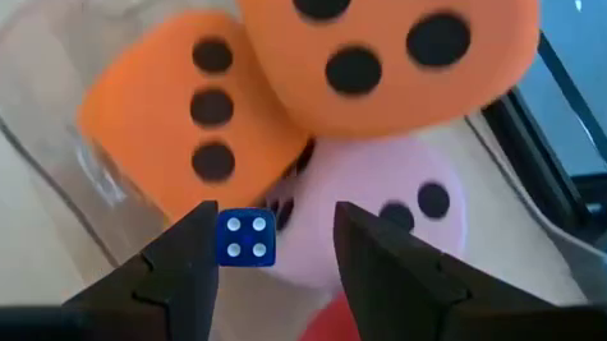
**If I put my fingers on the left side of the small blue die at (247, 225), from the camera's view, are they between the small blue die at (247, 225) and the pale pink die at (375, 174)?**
no

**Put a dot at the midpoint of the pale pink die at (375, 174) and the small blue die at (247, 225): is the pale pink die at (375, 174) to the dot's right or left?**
right

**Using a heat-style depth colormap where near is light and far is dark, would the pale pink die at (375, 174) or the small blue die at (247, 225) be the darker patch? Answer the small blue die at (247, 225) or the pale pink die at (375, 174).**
the pale pink die

